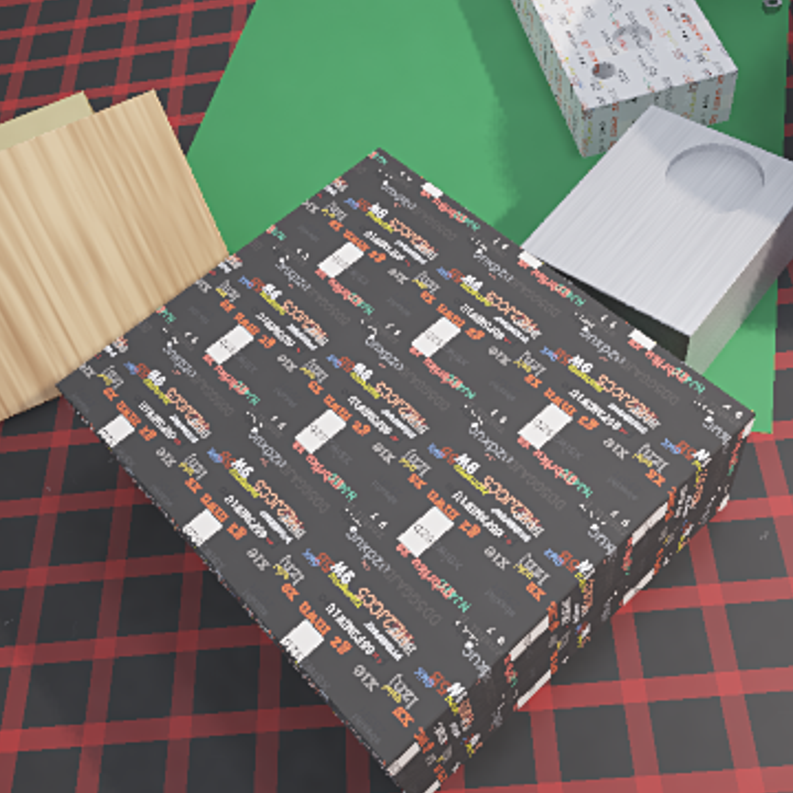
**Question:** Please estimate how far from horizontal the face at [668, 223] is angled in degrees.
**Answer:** 0 degrees.

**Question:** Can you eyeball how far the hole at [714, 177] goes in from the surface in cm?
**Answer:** 0.4cm.

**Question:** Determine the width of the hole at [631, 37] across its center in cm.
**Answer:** 2.2cm.

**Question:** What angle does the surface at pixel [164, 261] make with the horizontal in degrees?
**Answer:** 45 degrees.

